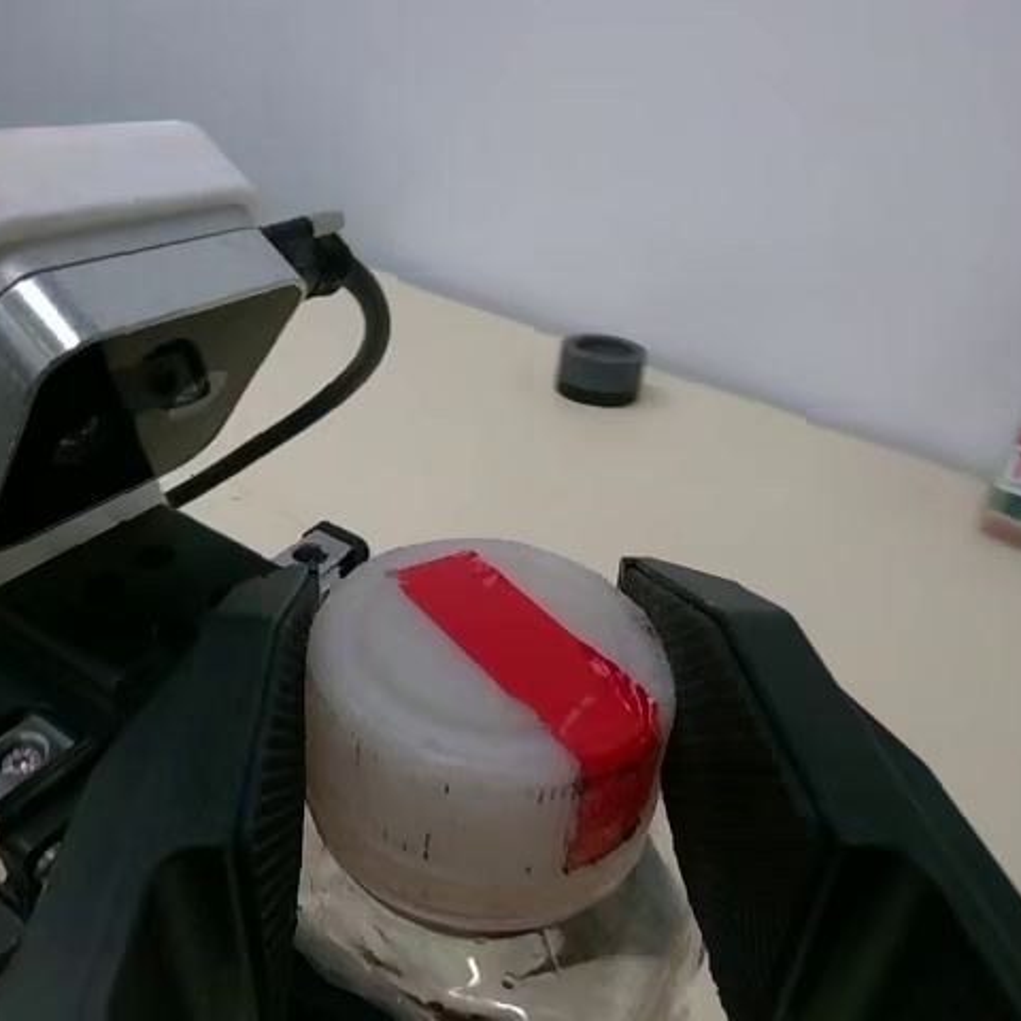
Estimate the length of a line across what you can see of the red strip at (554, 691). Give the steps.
Physical size ≈ 3.1 cm
Opposite edges: (473, 552), (630, 822)
Size in pixels = √((630 − 473)² + (822 − 552)²) = 312 px
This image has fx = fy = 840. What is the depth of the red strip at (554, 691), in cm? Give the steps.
Depth = focal length × physical size ÷ size in pixels = 840 × 3.1 ÷ 312 = 8.3 cm
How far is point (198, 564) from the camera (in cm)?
15.7
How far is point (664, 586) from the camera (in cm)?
8.9
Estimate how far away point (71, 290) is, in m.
0.10
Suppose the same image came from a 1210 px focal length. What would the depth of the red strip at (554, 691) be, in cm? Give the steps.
Depth = focal length × physical size ÷ size in pixels = 1210 × 3.1 ÷ 312 = 12.0 cm
